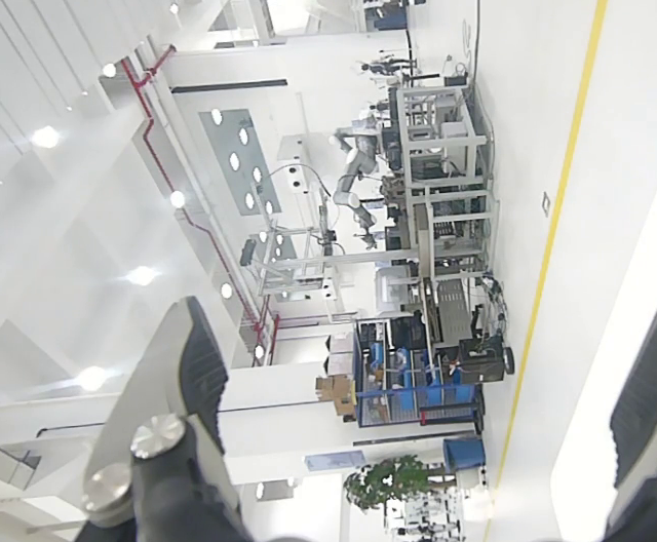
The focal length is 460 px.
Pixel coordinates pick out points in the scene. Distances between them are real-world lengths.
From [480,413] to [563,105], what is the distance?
4.192 m

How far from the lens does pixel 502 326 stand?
13.468ft

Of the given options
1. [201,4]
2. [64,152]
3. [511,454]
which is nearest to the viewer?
[511,454]

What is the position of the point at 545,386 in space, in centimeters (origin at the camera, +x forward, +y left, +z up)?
(292.5, -151.8, -80.4)

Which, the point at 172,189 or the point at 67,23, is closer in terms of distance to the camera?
the point at 67,23

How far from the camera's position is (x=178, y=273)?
682.3 centimetres

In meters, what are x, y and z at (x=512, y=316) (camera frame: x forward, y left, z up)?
(3.720, -1.616, -0.396)

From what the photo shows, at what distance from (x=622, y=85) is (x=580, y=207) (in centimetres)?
67.2

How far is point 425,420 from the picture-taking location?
5577 millimetres

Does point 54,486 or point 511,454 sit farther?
point 54,486

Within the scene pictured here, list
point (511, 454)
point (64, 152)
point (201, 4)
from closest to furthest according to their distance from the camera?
1. point (511, 454)
2. point (64, 152)
3. point (201, 4)

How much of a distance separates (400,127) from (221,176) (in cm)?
395.7

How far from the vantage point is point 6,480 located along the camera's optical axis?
211.23 inches

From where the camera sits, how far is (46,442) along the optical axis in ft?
19.619

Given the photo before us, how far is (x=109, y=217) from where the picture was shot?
19.004ft

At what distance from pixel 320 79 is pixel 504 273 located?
3.932m

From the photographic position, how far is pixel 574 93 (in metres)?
2.056

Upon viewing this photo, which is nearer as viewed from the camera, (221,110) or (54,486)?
(54,486)

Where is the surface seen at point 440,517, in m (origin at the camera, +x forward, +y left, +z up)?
(6.148, -1.606, -3.428)

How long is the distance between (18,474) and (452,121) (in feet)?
18.591

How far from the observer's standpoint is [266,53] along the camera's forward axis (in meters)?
6.313

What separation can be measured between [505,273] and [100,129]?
4423mm

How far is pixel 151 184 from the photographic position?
21.083ft
